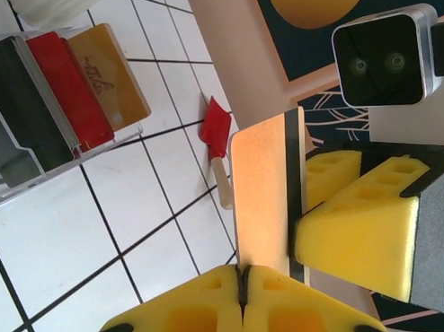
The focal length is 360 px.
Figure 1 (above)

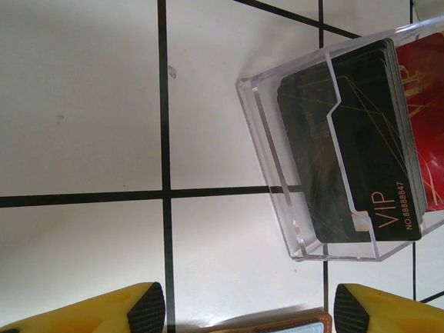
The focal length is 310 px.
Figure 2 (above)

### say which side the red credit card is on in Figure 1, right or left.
Left

